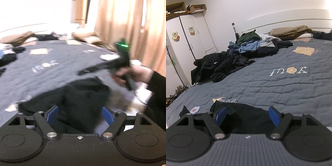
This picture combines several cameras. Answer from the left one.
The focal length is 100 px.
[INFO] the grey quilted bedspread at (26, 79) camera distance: 49.3 centimetres
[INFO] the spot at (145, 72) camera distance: 29.7 centimetres
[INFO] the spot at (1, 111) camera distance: 28.9 centimetres
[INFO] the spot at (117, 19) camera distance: 137.7 centimetres
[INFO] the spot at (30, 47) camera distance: 107.5 centimetres
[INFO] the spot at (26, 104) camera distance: 32.1 centimetres
